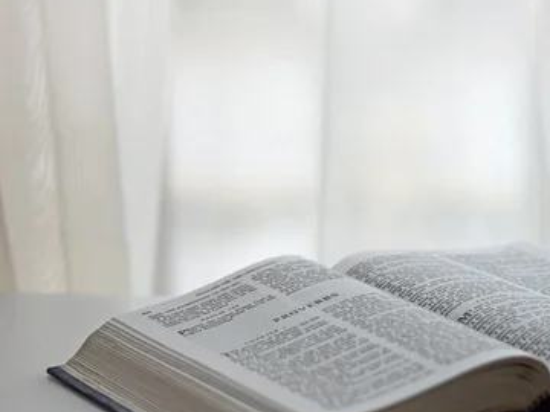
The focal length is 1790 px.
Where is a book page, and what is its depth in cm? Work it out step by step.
Position in the image: (313, 336)
Endpoints: (121, 318), (512, 354)
Span in the image = sqrt((512 - 121)^2 + (354 - 318)^2) = 393 px
Physical span: about 17.8 cm
Depth = focal length * physical span / span in the image = 1790 * 17.8 / 393 = 81.1 cm
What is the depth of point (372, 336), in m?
0.804
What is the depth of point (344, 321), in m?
0.826
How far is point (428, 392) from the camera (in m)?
0.747
